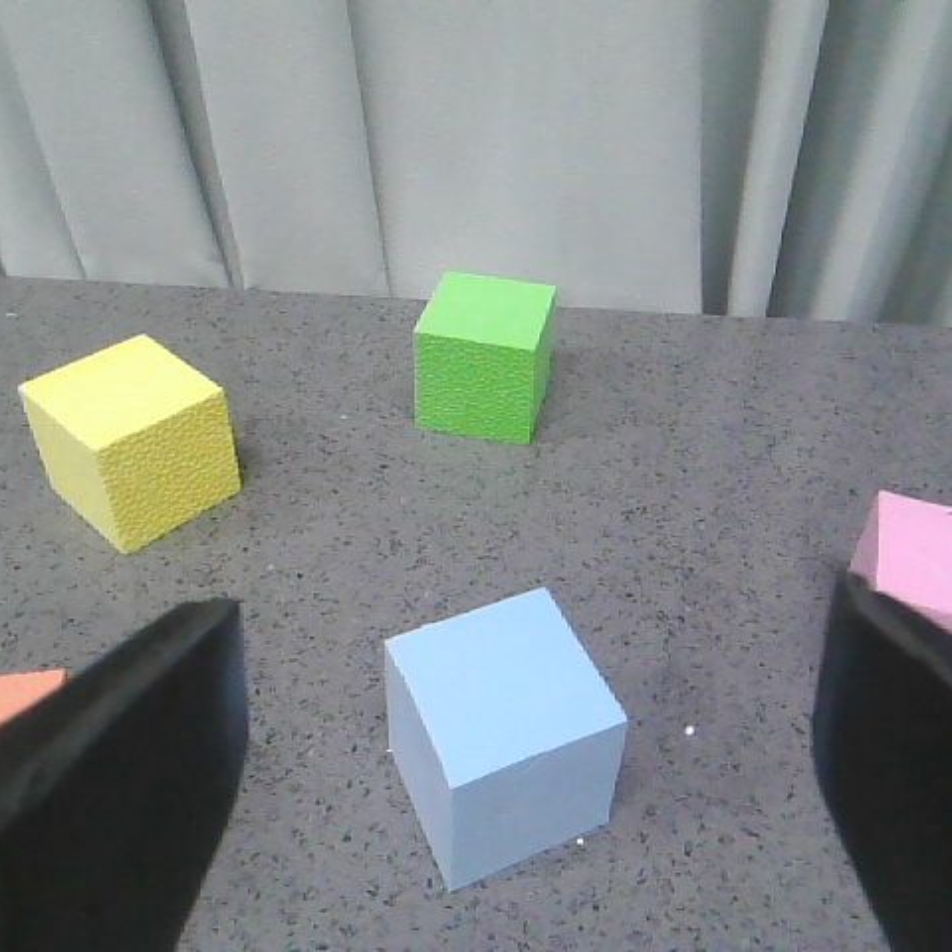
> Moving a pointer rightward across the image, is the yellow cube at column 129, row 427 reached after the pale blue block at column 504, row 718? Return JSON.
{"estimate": "no"}
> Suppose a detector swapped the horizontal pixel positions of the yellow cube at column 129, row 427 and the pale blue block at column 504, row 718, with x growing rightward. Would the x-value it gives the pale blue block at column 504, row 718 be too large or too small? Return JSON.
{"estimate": "too small"}
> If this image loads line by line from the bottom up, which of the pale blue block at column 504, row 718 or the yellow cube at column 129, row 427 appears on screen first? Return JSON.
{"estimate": "the pale blue block"}
